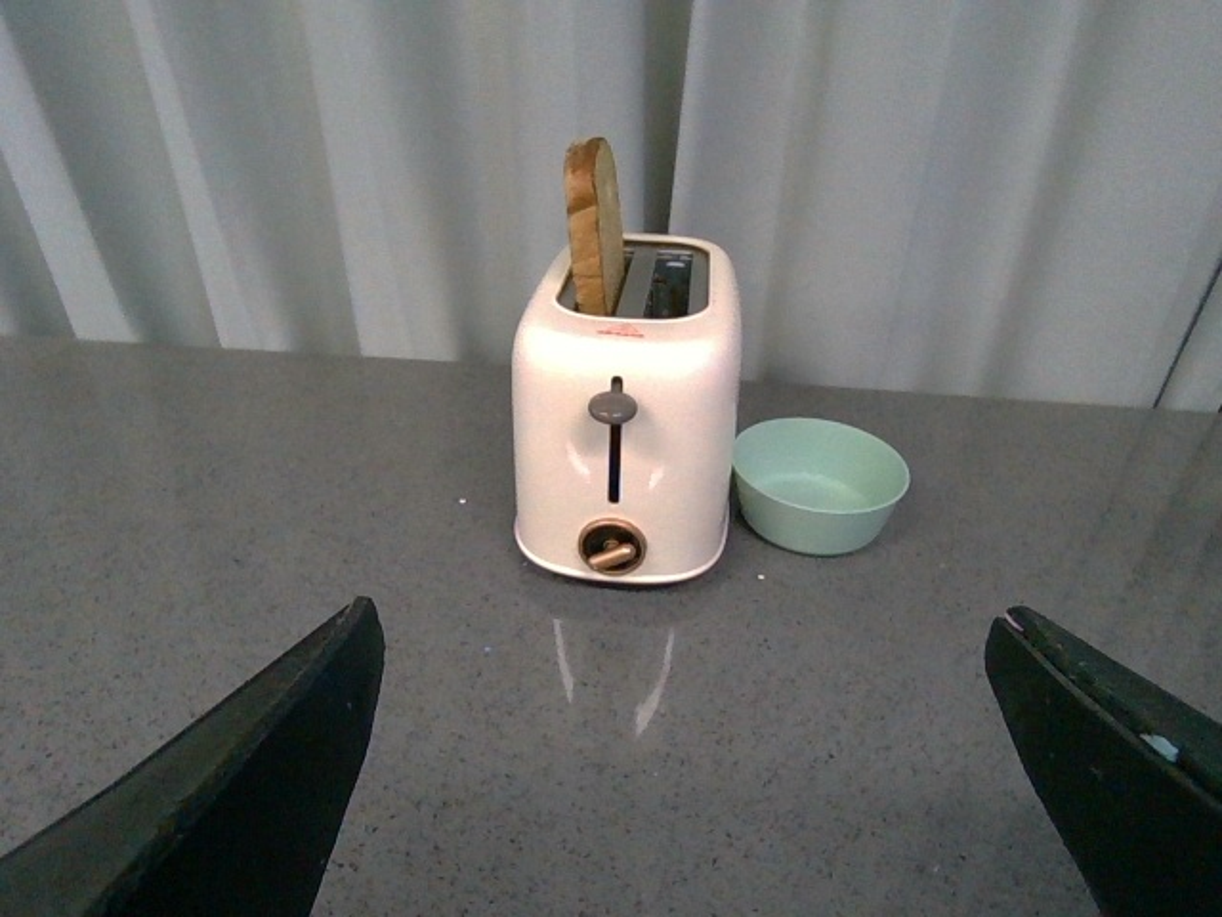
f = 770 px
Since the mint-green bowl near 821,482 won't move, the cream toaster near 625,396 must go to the right in the image to meet it.
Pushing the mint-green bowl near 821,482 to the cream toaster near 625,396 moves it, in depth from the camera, closer
